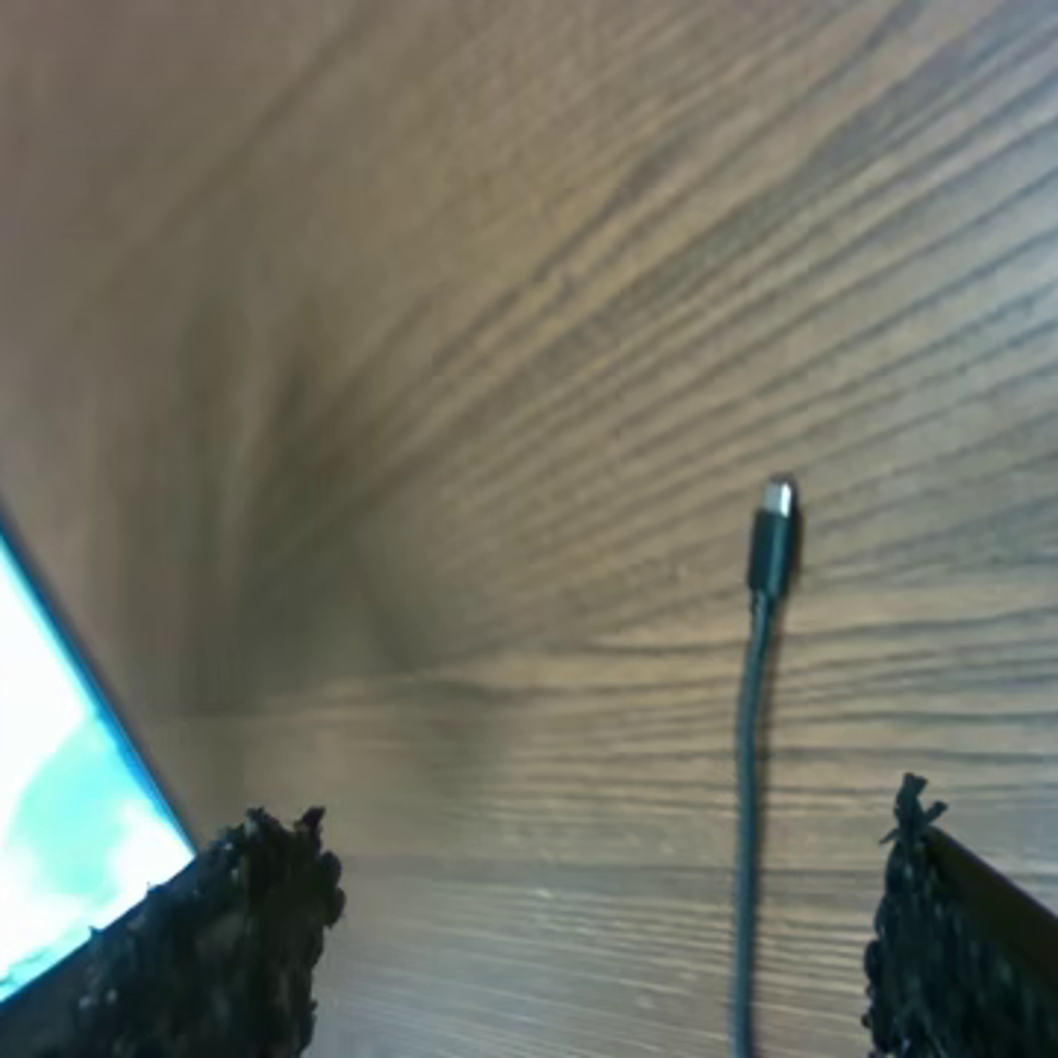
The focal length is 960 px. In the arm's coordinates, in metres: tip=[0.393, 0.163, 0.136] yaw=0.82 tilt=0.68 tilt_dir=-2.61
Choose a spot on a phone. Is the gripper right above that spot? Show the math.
Phone: at (10, 836)
Going straight down, the gripper lands at: (1025, 558)
Gap right in the image: about -0.188 m
Gap up in the image: about -0.073 m
Image right, in the arm's axes = (cos(yaw), sin(yaw)) = (cos(0.82), sin(0.82)) = (0.682, 0.731)
Image up, in the arm's axes = (-sin(yaw), cos(yaw)) = (-0.731, 0.682)
Move = gap right * image right + gap up * image up = -0.188 * (0.682, 0.731) + (-0.073) * (-0.731, 0.682) = (-0.075, -0.187) m
Target = tip + move = (0.393, 0.163) + (-0.075, -0.187) = (0.318, -0.024) m
Length of the move = sqrt((-0.075)^2 + (-0.187)^2) = 0.201 m
Lined up (within 0.02 m)? 0.201 >= 0.02, so no
